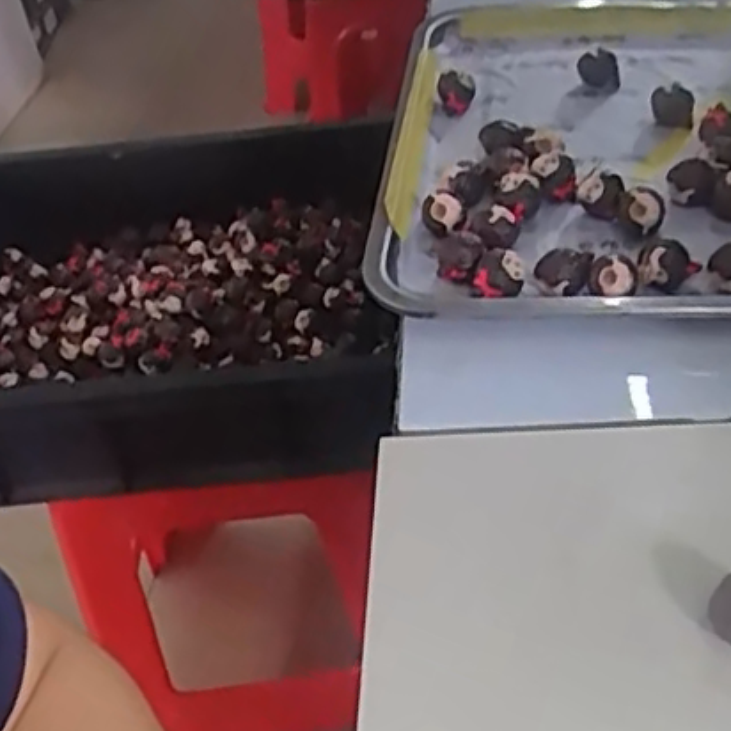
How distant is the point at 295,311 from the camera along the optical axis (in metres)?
0.890

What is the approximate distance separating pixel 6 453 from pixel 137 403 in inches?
4.99

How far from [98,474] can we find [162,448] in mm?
63

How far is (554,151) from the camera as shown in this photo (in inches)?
21.69

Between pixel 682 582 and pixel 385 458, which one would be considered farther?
pixel 385 458

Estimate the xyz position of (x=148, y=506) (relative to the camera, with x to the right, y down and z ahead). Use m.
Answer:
(-0.199, 0.130, 0.925)

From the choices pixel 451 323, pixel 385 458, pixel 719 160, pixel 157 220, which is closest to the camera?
pixel 385 458

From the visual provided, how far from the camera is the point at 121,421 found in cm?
77.2

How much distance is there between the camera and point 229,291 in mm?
905

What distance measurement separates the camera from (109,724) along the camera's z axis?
0.338m

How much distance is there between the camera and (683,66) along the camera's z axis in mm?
674

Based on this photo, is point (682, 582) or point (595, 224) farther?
point (595, 224)

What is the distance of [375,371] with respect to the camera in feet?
2.391

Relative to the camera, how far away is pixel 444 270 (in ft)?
1.667

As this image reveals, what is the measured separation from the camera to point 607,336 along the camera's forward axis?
46.8 cm

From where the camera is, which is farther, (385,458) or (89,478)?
(89,478)

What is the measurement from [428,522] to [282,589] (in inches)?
39.79

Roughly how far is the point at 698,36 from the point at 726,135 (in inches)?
7.80

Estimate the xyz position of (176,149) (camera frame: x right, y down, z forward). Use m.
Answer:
(-0.202, -0.231, 1.085)

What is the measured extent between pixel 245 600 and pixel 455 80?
3.014 ft

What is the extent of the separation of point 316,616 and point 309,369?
0.704 m

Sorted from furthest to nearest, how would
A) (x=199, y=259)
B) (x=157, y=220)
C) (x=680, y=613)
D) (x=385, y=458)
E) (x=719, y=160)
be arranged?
1. (x=157, y=220)
2. (x=199, y=259)
3. (x=719, y=160)
4. (x=385, y=458)
5. (x=680, y=613)

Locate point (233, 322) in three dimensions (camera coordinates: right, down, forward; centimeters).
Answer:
(-11.6, -3.8, 88.7)
